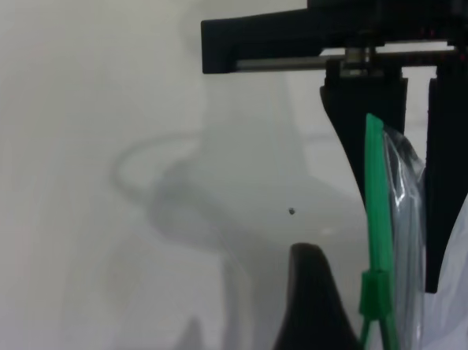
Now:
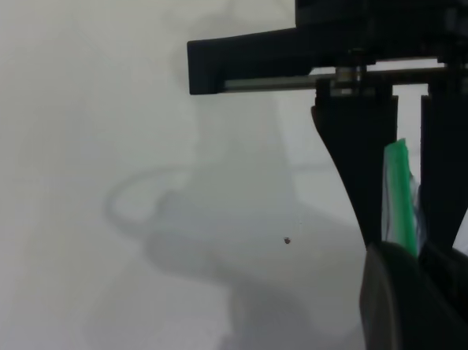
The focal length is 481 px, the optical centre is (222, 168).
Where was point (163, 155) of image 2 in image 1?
[169, 123]
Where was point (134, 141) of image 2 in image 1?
[140, 109]
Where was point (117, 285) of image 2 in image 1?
[121, 250]
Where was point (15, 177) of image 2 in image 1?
[20, 141]
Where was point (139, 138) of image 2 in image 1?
[145, 106]
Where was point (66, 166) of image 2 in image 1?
[72, 131]
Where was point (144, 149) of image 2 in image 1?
[150, 116]
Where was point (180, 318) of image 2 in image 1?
[183, 285]
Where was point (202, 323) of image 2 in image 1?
[204, 290]
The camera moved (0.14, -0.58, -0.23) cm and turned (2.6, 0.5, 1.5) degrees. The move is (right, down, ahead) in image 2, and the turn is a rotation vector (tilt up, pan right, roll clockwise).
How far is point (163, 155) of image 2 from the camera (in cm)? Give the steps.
Match in image 1: (169, 123)
Lens distortion: small
Without the rotation = (169, 123) rotated by (-2.6, -0.5, -1.5) degrees = (164, 146)
Disparity in y = 146 - 155 = -9 px, too small to triangulate
Depth ≈ 32.5 cm
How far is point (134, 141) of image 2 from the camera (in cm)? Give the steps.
Match in image 1: (140, 109)
Lens distortion: small
Without the rotation = (140, 109) rotated by (-2.6, -0.5, -1.5) degrees = (135, 133)
Disparity in y = 133 - 141 = -8 px, too small to triangulate
Depth ≈ 32.7 cm
